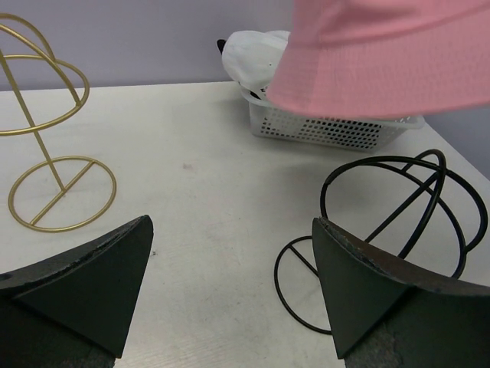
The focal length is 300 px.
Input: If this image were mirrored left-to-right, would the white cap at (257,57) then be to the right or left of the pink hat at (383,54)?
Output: Right.
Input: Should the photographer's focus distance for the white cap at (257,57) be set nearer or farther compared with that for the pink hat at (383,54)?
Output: Farther.
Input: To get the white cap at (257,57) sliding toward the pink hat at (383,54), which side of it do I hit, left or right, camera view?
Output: Left.
